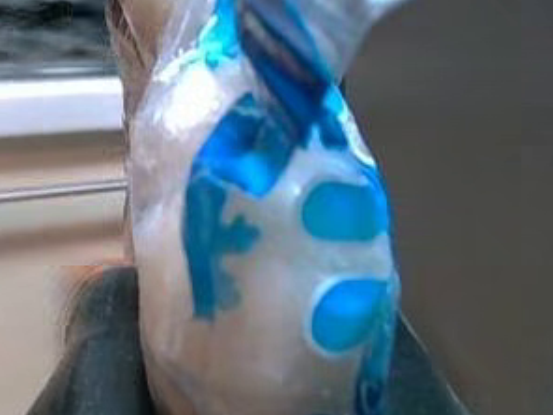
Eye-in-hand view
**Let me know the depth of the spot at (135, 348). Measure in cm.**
about 6.8 cm

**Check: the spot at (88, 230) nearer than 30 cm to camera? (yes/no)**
no

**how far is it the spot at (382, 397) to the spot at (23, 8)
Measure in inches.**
about 35.9 in

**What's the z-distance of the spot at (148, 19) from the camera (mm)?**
about 82 mm

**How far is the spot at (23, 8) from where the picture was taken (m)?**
about 0.885 m

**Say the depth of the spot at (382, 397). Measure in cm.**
about 6.5 cm

